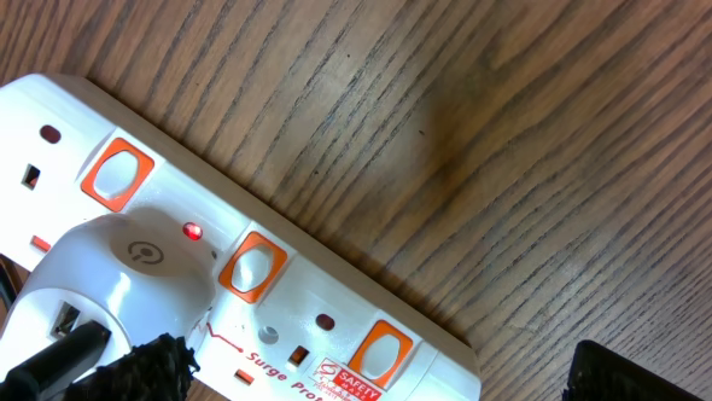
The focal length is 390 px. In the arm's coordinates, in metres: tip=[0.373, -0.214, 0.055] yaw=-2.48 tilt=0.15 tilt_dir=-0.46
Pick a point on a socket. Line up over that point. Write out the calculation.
Socket: at (302, 301)
Going straight down, the gripper lands at: (394, 260)
Error right in the image ≈ -0.031 m
Error up in the image ≈ -0.007 m
Image right, in the arm's axes = (cos(yaw), sin(yaw)) = (cos(-2.48), sin(-2.48)) = (-0.789, -0.614)
Image up, in the arm's axes = (-sin(yaw), cos(yaw)) = (0.614, -0.789)
Move = error right × image right + error up × image up = -0.031 × (-0.789, -0.614) + (-0.007) × (0.614, -0.789) = (0.020, 0.025) m
Target = tip + move = (0.373, -0.214) + (0.020, 0.025) = (0.393, -0.189) m
Length of the move = √(0.020² + 0.025²) = 0.032 m
Lined up already (within 0.02 m)? 0.032 ≥ 0.02, so no
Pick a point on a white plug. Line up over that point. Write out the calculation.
White plug: at (104, 284)
Going straight down, the gripper lands at: (394, 260)
Error right in the image ≈ -0.074 m
Error up in the image ≈ 0.014 m (as if seen from straight overhead; perspective puts the point's pixel below the landing spot)
Image right, in the arm's axes = (cos(yaw), sin(yaw)) = (cos(-2.48), sin(-2.48)) = (-0.789, -0.614)
Image up, in the arm's axes = (-sin(yaw), cos(yaw)) = (0.614, -0.789)
Move = error right × image right + error up × image up = -0.074 × (-0.789, -0.614) + 0.014 × (0.614, -0.789) = (0.067, 0.034) m
Target = tip + move = (0.373, -0.214) + (0.067, 0.034) = (0.440, -0.180) m
Length of the move = √(0.067² + 0.034²) = 0.075 m
Lined up already (within 0.02 m)? 0.075 ≥ 0.02, so no
